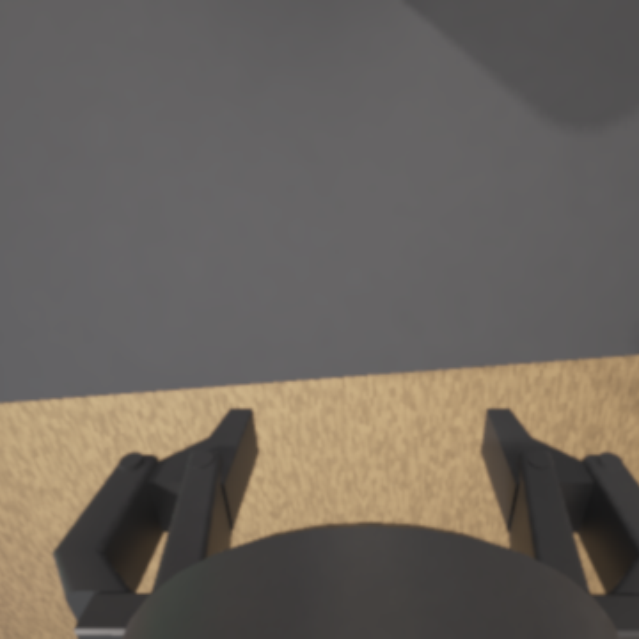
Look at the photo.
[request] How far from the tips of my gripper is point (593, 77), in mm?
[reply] 176
